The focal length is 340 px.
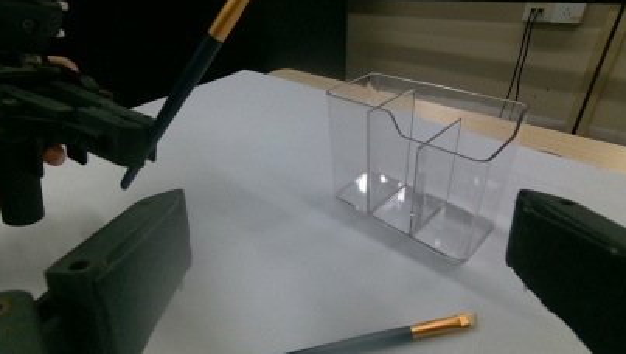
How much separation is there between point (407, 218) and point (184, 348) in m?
0.17

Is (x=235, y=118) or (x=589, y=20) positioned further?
(x=589, y=20)

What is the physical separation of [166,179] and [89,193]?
0.263ft

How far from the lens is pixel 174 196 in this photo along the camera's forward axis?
8.2 centimetres

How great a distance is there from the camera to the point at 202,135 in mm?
447

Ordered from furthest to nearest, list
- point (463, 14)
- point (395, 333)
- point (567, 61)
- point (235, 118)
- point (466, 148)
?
point (463, 14), point (567, 61), point (235, 118), point (466, 148), point (395, 333)

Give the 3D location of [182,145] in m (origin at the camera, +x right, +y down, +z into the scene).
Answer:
(-0.165, -0.040, 0.429)

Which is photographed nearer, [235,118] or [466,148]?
[466,148]

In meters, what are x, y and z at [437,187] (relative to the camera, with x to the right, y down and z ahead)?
(0.081, 0.007, 0.219)

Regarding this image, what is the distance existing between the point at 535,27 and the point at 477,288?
132.9cm

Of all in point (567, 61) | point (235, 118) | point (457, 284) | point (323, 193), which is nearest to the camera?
point (457, 284)

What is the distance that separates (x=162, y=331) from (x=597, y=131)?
1541 mm

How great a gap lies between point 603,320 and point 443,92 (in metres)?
0.21

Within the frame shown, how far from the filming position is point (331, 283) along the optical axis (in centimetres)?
23.3

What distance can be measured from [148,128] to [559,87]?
1473 mm

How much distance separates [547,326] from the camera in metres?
0.19

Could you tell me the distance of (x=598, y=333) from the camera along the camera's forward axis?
66 millimetres

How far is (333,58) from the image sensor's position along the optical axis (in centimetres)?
145.3

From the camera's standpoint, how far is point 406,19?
1515 millimetres

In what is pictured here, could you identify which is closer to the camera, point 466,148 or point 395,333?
point 395,333

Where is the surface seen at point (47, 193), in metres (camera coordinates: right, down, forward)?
(-0.286, 0.018, 0.363)

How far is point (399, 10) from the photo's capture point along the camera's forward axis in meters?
1.51

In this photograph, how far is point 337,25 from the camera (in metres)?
1.39
